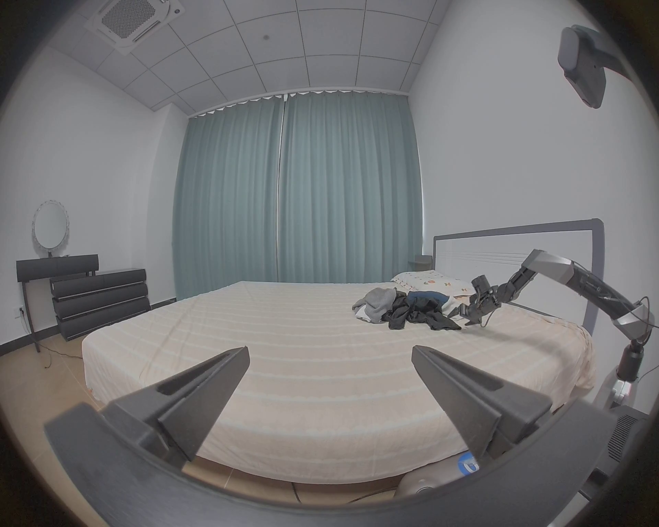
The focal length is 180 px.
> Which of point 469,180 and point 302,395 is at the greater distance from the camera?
point 469,180
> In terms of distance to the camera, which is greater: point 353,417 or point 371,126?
point 371,126
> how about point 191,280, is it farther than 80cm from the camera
yes
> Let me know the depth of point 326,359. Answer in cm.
47.8cm
